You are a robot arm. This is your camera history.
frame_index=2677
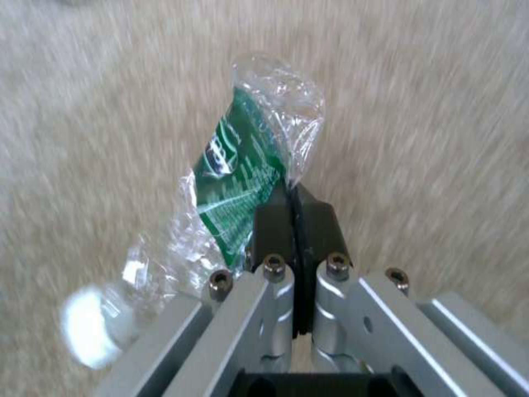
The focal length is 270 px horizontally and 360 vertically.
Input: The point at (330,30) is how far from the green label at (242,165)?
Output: 0.151 metres
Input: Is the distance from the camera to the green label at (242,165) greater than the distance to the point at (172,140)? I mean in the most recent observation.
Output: no
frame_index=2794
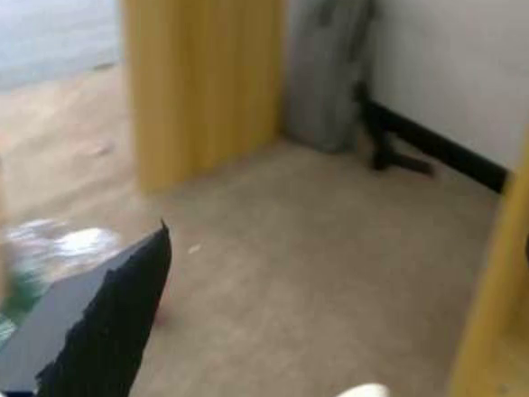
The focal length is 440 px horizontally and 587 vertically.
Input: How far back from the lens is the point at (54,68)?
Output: 1.458 metres
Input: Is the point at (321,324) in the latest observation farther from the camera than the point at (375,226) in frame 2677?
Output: yes
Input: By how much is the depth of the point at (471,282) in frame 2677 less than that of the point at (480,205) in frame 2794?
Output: 0.808 metres
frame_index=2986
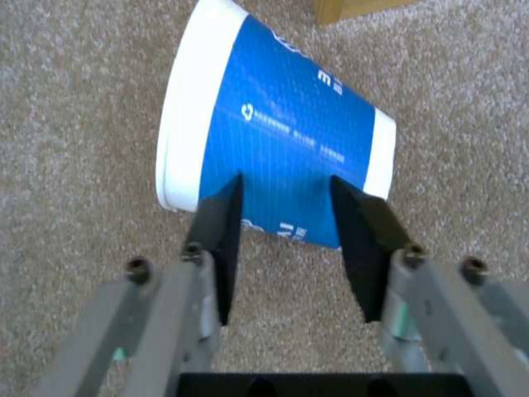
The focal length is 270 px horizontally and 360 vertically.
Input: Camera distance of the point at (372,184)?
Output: 0.136 metres
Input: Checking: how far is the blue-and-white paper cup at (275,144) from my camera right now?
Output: 0.124 metres
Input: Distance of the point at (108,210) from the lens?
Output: 0.187 metres
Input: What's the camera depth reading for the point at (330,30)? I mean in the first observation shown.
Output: 0.237 metres
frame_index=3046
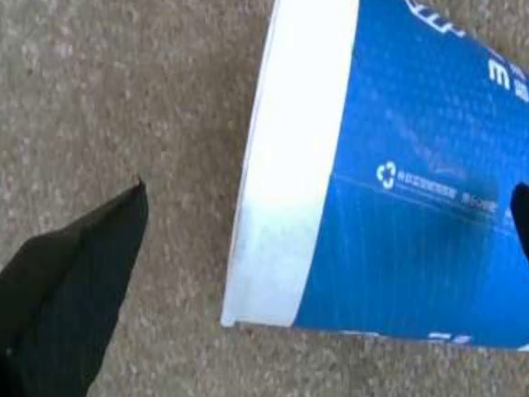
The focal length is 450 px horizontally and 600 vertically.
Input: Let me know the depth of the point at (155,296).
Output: 0.182 metres
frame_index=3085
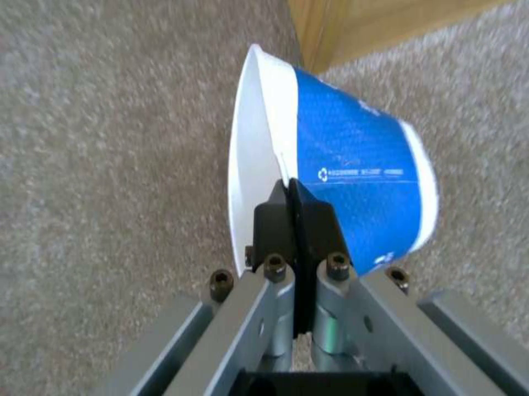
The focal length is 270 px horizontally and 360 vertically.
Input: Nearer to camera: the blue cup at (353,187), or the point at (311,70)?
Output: the blue cup at (353,187)
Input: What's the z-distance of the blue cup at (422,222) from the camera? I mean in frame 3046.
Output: 0.116 metres
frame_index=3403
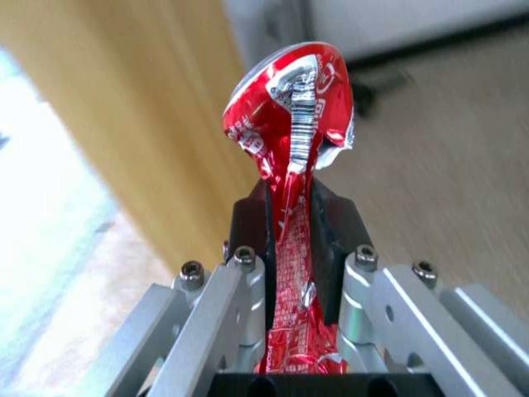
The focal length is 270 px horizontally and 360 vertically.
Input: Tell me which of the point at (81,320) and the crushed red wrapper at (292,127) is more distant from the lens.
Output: the point at (81,320)
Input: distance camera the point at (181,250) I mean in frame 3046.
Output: 0.182 metres
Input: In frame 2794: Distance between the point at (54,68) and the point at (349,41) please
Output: 0.938 metres
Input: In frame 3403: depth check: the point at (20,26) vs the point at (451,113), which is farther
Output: the point at (451,113)
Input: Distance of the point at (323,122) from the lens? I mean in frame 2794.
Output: 1.074 metres
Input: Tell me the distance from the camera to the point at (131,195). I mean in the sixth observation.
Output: 0.344 metres
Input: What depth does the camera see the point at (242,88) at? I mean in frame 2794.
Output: 1.053 metres
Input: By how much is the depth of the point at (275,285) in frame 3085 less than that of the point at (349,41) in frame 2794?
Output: 0.958 metres
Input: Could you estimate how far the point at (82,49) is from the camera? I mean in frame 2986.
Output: 0.201 metres
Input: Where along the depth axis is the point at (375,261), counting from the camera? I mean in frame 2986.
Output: 0.089 metres
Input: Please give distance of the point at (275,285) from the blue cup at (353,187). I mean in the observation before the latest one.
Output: 0.071 metres
